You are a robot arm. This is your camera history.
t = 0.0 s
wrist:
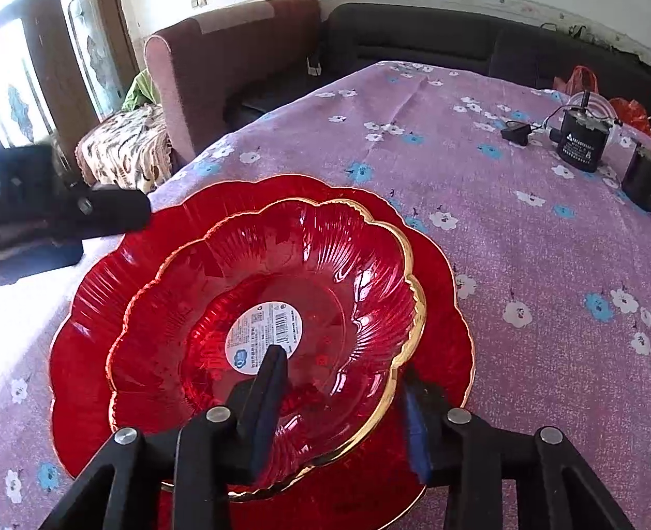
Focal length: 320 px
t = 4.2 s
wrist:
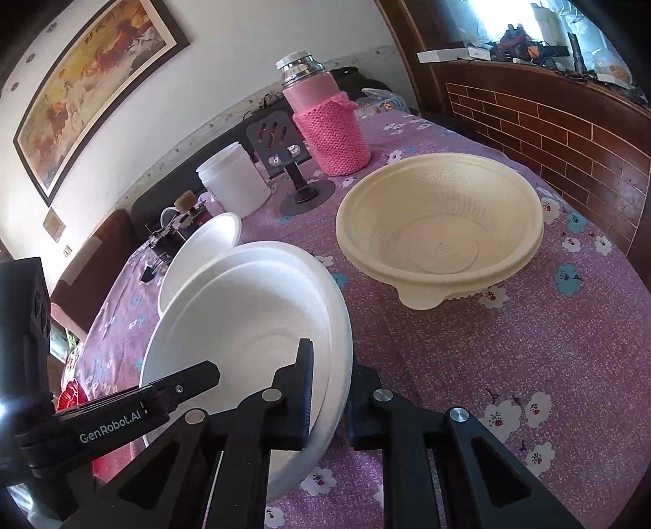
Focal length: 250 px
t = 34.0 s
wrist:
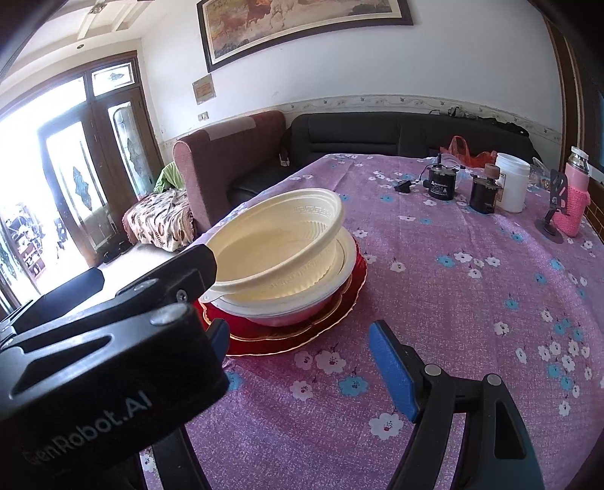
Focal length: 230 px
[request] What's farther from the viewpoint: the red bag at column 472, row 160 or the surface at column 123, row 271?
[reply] The surface at column 123, row 271
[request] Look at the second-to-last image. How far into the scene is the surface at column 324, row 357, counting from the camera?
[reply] 5.4 inches
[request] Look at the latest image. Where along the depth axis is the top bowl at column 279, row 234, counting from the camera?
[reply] 10.2 inches
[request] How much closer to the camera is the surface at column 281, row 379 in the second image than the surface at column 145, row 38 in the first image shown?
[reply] 77.8 inches
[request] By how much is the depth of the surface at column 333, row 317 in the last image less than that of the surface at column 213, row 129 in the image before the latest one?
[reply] 44.2 inches
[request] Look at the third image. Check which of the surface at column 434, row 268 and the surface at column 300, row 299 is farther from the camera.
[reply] The surface at column 434, row 268
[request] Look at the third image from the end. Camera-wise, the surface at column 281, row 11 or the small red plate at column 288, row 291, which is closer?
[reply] The small red plate at column 288, row 291
